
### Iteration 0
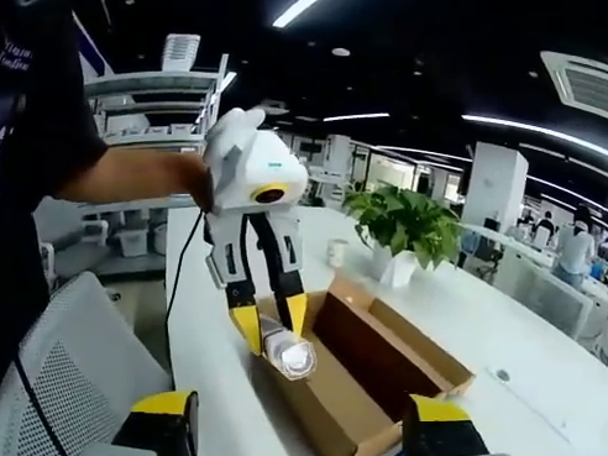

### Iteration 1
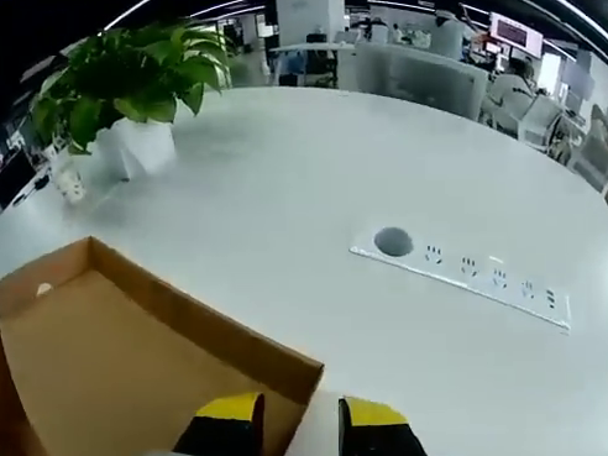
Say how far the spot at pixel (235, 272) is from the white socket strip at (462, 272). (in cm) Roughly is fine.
23

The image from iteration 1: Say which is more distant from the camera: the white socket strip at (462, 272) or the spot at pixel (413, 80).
spot at pixel (413, 80)

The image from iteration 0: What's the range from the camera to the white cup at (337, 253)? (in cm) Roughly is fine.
85

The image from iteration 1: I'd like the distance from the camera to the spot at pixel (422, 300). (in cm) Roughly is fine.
21

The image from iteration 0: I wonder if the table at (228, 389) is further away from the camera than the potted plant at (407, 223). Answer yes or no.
No

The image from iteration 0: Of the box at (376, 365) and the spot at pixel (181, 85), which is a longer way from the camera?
spot at pixel (181, 85)

